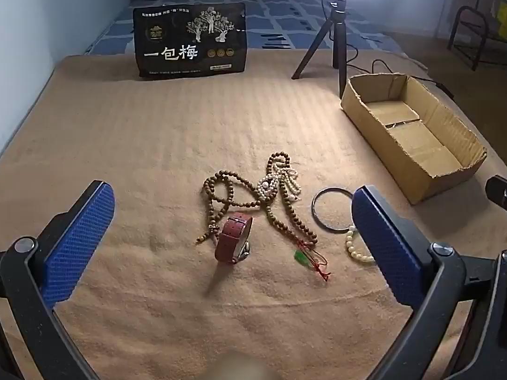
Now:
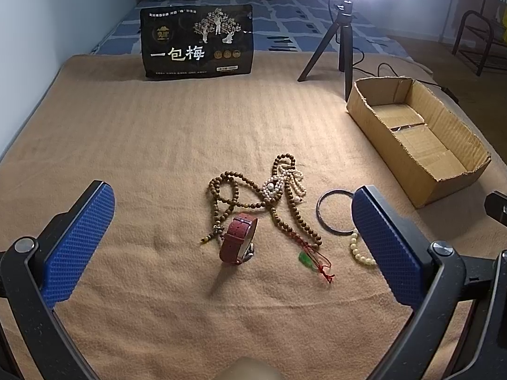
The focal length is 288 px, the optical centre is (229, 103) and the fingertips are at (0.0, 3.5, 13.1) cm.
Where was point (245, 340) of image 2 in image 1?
[243, 338]
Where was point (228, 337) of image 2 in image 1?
[226, 336]
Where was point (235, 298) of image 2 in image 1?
[231, 296]
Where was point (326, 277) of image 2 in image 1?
[322, 275]
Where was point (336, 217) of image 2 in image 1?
[331, 215]
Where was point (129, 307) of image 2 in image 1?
[127, 306]
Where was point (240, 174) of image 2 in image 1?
[235, 173]
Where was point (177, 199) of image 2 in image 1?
[172, 198]
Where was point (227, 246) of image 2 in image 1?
[223, 246]
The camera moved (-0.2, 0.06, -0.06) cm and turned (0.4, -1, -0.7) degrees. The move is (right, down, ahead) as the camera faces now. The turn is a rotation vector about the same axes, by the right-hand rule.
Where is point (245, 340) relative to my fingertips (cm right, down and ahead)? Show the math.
Same point in image 1: (243, 338)
Lens distortion: too large to triangulate
Estimated depth ~ 21.1 cm
Right of the camera ~ 1.5 cm
Down from the camera ~ 23.4 cm
Offset = (right, down, depth) - fingertips = (1.5, 23.4, 21.1) - (0.0, 3.5, 13.1) = (1.5, 19.9, 8.0) cm
Between the fingers? no
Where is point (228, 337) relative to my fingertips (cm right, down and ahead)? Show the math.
Same point in image 1: (226, 336)
Lens distortion: too large to triangulate
Estimated depth ~ 21.3 cm
Right of the camera ~ -0.1 cm
Down from the camera ~ 23.1 cm
Offset = (right, down, depth) - fingertips = (-0.1, 23.1, 21.3) - (0.0, 3.5, 13.1) = (-0.1, 19.6, 8.2) cm
Between the fingers? no
